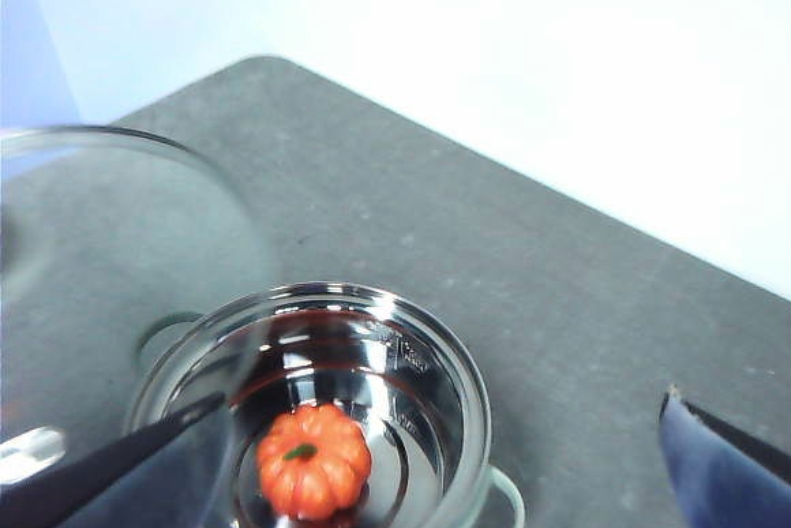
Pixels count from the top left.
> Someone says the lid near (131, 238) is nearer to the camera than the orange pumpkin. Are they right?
No.
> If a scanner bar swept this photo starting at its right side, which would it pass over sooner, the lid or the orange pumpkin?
The orange pumpkin.
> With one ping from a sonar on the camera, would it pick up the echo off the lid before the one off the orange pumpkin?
No.
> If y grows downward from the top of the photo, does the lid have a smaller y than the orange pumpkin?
Yes.
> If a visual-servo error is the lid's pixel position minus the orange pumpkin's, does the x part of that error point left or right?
Left.
